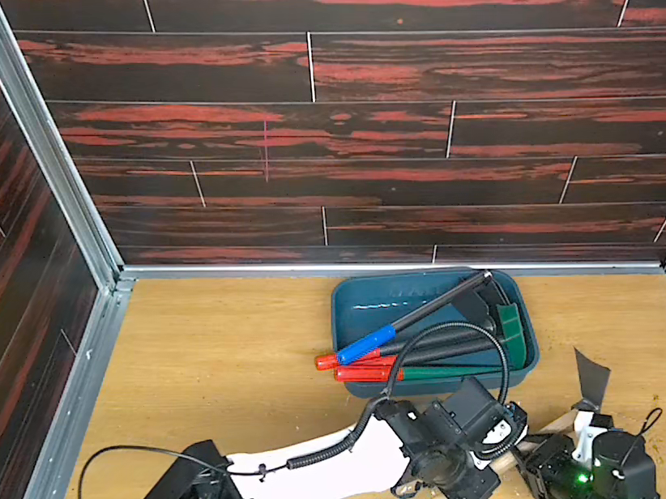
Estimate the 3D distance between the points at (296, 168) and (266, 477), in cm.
69.9
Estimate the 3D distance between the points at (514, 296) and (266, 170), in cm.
50.5
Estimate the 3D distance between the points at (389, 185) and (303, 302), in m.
0.280
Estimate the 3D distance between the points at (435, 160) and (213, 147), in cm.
38.6
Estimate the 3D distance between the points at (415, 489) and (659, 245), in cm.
84.2
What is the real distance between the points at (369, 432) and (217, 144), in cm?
66.1
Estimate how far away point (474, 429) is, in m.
0.662
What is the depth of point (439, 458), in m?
0.611
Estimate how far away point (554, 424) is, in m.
0.866
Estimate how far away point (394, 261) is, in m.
1.277
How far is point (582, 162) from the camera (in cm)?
105.8
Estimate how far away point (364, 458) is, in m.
0.557
